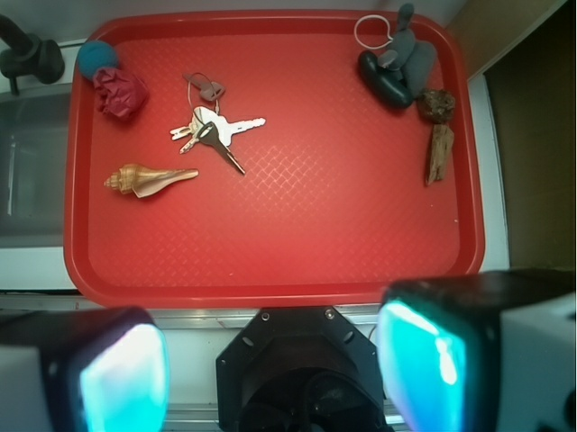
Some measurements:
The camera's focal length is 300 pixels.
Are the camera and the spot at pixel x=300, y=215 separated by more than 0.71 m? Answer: no
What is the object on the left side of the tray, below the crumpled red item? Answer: A spiral seashell
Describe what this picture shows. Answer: A red tray seen from above holds a few small items near its edges, including a bunch of keys, a shell, a blue ball and a grey soft toy, with parts of a gripper at the bottom of the view.
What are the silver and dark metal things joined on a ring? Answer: A bunch of keys
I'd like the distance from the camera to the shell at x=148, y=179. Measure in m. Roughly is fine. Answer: 0.27 m
